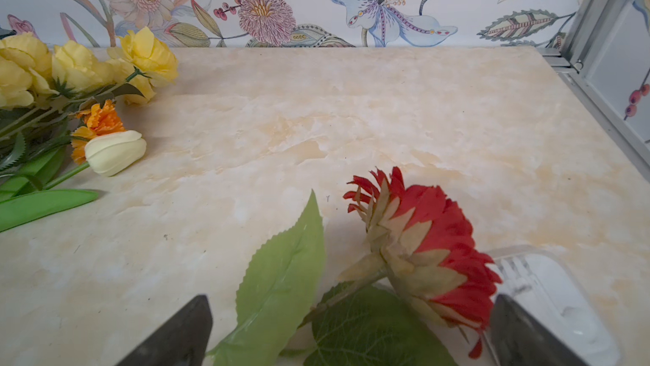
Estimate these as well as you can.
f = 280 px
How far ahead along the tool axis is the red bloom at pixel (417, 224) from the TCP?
About 4.7 centimeters

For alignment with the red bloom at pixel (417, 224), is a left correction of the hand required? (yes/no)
No

